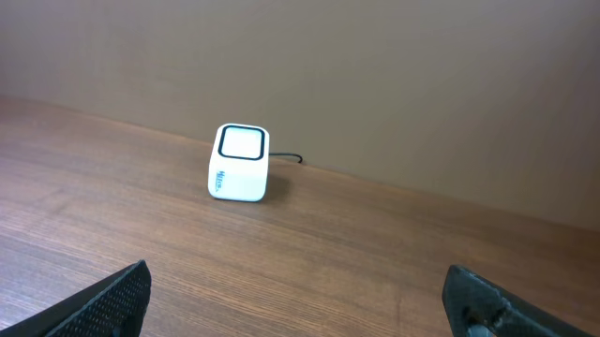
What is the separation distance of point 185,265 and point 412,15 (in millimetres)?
505

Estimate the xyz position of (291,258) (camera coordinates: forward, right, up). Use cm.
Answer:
(37.9, -0.8, -11.4)

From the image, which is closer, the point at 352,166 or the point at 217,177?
the point at 217,177

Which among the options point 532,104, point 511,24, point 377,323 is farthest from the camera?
point 532,104

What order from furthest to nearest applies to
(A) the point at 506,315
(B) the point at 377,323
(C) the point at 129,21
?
(C) the point at 129,21, (B) the point at 377,323, (A) the point at 506,315

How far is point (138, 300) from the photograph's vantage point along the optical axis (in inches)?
3.45

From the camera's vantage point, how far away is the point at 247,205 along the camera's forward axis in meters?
0.472

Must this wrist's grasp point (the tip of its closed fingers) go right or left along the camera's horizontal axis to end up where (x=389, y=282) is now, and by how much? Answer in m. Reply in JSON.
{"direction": "right", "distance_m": 0.112}

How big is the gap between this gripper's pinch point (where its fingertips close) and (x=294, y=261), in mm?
292

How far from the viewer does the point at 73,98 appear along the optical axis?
2.362 ft

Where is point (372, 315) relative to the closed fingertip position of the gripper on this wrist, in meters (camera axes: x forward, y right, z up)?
(0.223, 0.080, -0.121)

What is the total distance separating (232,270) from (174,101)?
17.85 inches

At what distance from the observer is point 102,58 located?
66.2cm

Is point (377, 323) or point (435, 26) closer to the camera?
point (377, 323)

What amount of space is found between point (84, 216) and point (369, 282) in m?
0.371

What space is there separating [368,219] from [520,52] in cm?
36.4

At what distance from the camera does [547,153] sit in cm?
53.5

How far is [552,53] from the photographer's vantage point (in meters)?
0.476

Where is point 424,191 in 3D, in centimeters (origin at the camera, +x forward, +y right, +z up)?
(60.7, 25.4, -4.8)

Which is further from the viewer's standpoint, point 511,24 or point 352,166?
point 352,166

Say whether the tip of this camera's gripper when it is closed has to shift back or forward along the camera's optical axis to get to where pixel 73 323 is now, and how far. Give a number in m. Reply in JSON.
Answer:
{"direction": "back", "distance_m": 0.031}

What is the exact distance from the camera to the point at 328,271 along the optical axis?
368mm

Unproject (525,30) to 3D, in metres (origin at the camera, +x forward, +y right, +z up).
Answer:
(0.472, 0.358, 0.215)

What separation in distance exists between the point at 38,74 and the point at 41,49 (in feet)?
0.212

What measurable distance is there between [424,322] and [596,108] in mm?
473

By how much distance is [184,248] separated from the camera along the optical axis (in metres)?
0.367

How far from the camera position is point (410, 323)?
317mm
